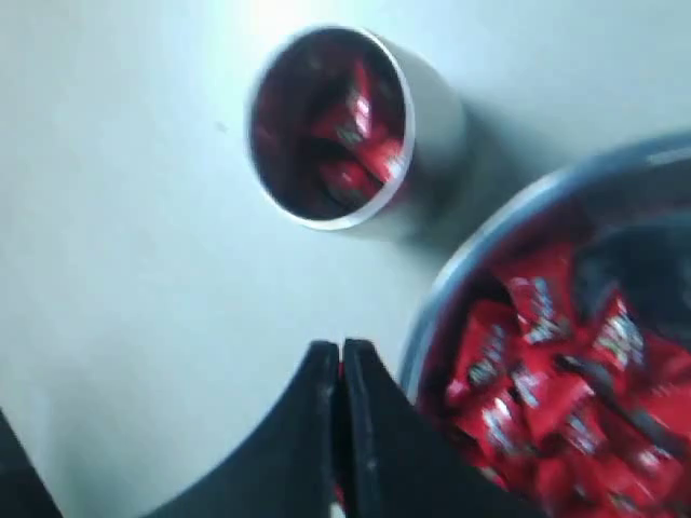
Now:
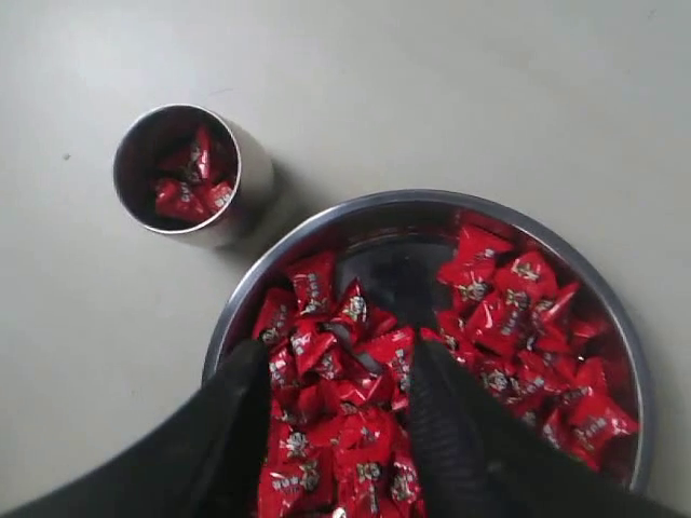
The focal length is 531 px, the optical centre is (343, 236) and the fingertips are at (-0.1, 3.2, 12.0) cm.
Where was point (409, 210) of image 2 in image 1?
out of view
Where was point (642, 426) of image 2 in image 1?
out of view
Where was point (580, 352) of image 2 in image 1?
out of view
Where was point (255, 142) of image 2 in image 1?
[432, 73]
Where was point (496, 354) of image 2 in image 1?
out of view
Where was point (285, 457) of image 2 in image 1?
out of view
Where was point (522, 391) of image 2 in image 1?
out of view
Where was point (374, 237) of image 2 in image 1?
[640, 217]
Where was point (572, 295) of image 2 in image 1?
out of view
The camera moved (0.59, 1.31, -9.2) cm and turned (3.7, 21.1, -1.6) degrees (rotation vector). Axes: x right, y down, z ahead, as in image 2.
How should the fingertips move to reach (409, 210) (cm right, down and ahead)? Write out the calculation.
Match in image 1: out of view, so can't triangulate
Depth: about 29.2 cm
Right of the camera = (x - centre x) * depth / focal length = (409 - 343) * 29.2 / 531 = 3.6 cm
Down from the camera = (y - centre y) * depth / focal length = (210 - 236) * 29.2 / 531 = -1.4 cm
From the fingertips = (right, down, depth) - fingertips = (3.6, -1.4, 29.2) - (-0.1, 3.2, 12.0) = (3.7, -4.6, 17.2) cm
Would the fingertips close on that exact spot? no
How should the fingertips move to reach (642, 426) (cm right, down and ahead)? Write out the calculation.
Match in image 1: out of view, so can't triangulate
Depth: about 26.0 cm
Right of the camera: about 14.5 cm
Down from the camera: about 9.2 cm
From the fingertips = (right, down, depth) - fingertips = (14.5, 9.2, 26.0) - (-0.1, 3.2, 12.0) = (14.6, 6.0, 14.0) cm
Would the fingertips close on that exact spot? no
